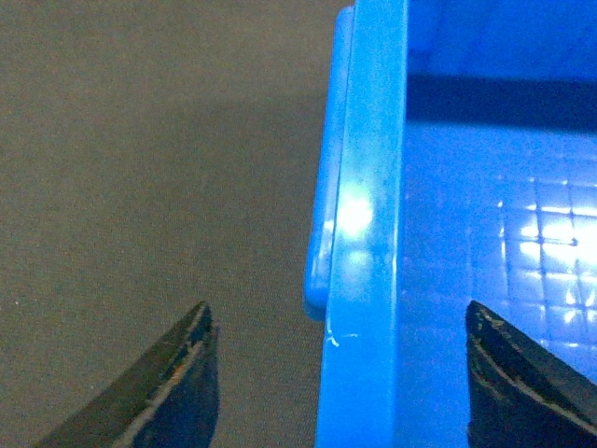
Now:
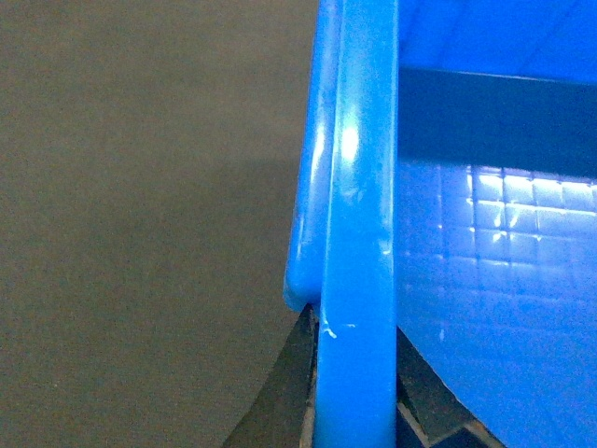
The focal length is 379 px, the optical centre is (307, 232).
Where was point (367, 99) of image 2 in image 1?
moved
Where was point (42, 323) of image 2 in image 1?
[59, 308]
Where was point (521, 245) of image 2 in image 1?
out of view
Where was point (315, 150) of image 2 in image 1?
moved
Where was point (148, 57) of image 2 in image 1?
out of view
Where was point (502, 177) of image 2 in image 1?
out of view
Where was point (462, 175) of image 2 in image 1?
out of view
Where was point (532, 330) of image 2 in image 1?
out of view
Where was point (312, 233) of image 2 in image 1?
moved
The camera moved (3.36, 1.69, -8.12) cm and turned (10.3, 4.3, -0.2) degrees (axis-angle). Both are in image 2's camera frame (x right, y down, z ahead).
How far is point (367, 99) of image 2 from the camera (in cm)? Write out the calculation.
In image 1: it moved, so can't triangulate
Depth by eye ≈ 8.8 cm
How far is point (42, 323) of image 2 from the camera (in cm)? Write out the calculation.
In image 1: (59, 308)
Lens distortion: small
Corrected for the turn = (59, 308) rotated by (-10.3, -4.3, 0.2) degrees = (0, 388)
Shift in y = 388 - 323 = 65 px
Pixels from centre = 388 - 232 = 156 px
Depth = (focal length × move down - pixels from centre × move ahead) / shift = (379 × 1.69 - 156 × (-8.12)) / 65 = (640.51 - (-1266.72)) / 65 = 1907.23 / 65 = 29.3 cm
